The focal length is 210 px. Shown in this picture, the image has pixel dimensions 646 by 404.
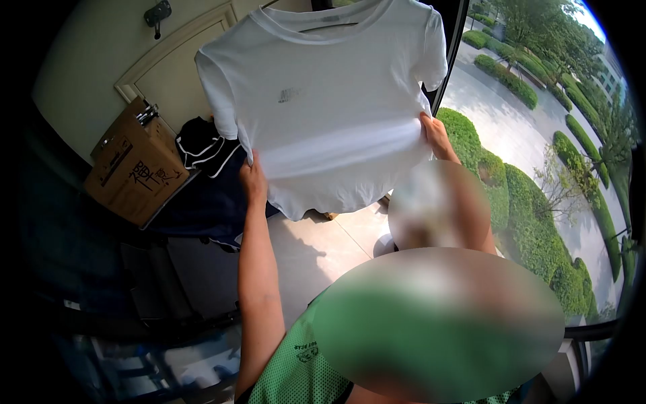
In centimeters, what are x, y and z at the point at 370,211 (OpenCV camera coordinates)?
(28.5, 12.8, 146.3)

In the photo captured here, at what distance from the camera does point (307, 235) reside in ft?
4.571

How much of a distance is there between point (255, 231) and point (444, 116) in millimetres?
4578

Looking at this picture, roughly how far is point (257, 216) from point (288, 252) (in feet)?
3.163

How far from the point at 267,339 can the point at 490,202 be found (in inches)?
201.49

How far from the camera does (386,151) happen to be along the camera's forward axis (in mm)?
477

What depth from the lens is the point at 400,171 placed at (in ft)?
1.832

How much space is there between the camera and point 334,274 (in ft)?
4.124

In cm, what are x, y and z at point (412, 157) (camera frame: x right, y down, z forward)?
(22.0, -9.5, 51.9)

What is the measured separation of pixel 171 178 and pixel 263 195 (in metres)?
0.580

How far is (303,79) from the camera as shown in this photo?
0.309 meters

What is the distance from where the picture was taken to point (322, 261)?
130.9 centimetres

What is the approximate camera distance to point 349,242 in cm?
136.7

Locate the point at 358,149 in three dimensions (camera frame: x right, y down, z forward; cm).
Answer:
(6.4, -10.0, 45.7)

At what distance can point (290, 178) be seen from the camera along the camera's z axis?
48.2cm

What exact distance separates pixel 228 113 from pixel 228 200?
2.851 ft

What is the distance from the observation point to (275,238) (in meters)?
1.324
